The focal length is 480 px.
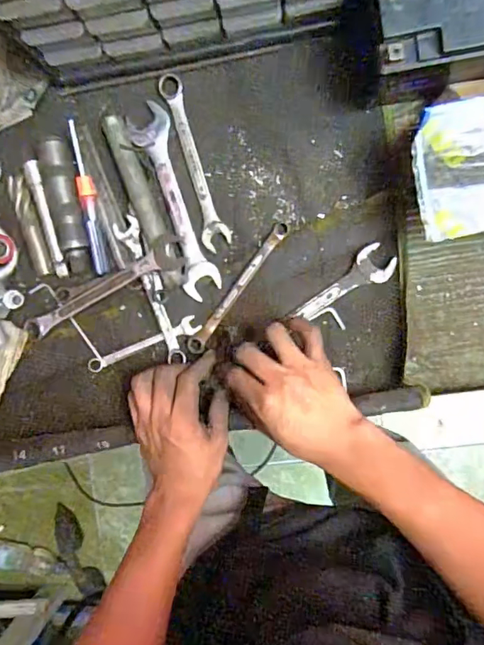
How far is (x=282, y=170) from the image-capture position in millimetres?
483

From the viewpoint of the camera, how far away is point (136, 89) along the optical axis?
0.485 meters

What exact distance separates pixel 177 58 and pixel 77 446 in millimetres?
405

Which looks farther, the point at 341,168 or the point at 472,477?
the point at 472,477

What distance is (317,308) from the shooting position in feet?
1.588

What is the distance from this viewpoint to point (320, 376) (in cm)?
43.2

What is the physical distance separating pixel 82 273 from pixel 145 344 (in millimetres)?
98

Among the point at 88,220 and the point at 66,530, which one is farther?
the point at 66,530

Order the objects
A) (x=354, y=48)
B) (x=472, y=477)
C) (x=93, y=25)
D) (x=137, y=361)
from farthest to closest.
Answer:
1. (x=472, y=477)
2. (x=137, y=361)
3. (x=354, y=48)
4. (x=93, y=25)

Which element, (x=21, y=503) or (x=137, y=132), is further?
(x=21, y=503)

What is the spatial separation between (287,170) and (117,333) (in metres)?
0.244

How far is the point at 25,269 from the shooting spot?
1.771 ft

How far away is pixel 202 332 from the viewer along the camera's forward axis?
500mm

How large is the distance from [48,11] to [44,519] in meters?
1.285

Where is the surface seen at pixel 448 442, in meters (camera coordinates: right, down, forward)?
(0.530, 0.309, 1.235)

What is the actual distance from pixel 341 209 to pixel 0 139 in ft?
1.148

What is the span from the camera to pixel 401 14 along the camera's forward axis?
14.51 inches

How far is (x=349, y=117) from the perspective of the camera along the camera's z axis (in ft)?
1.546

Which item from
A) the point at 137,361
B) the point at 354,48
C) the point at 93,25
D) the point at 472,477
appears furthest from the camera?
the point at 472,477

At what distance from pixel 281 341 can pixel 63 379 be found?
24.6 cm

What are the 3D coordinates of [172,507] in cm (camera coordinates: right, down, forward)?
(-6.5, 17.2, 44.8)

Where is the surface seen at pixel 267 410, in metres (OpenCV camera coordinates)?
(0.022, 0.076, 0.418)

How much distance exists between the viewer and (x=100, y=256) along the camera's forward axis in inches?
19.34
